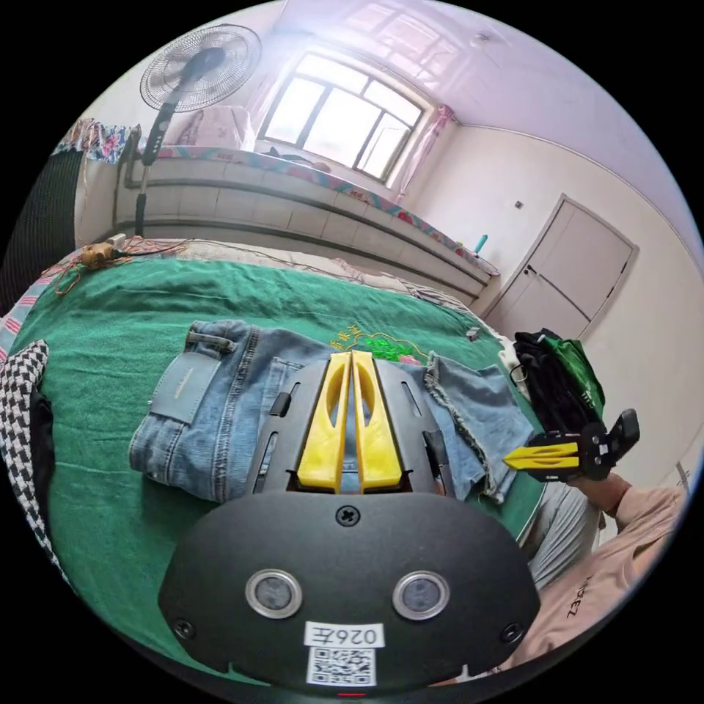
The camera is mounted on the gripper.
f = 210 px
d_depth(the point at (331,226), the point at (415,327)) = 611 mm
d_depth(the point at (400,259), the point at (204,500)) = 1518 mm
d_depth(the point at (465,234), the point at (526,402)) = 1914 mm
